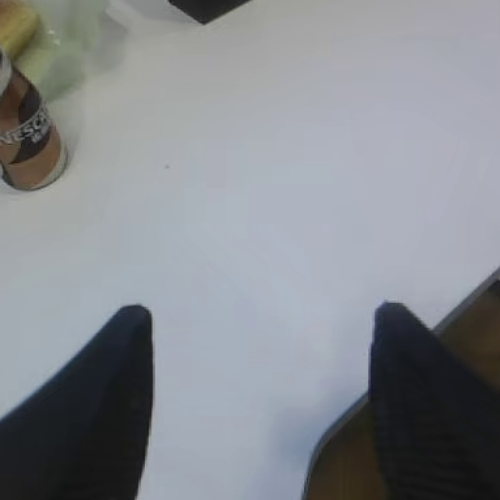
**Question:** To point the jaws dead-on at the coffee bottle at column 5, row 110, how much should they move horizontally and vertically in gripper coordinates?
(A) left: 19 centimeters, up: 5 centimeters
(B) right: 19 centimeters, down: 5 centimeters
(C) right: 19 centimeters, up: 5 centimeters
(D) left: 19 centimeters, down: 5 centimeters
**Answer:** D

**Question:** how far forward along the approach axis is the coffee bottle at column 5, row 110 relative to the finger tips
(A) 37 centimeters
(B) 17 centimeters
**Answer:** A

